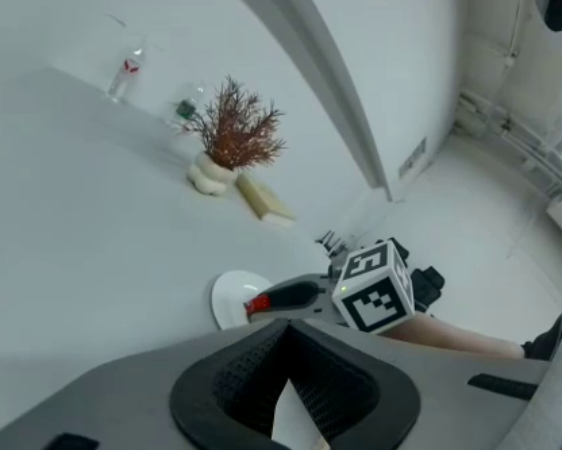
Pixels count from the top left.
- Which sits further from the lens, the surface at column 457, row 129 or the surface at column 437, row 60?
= surface at column 457, row 129
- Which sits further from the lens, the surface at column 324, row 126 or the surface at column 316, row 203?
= surface at column 316, row 203
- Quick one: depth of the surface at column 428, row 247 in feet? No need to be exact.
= 8
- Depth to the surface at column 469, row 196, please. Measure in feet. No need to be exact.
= 7
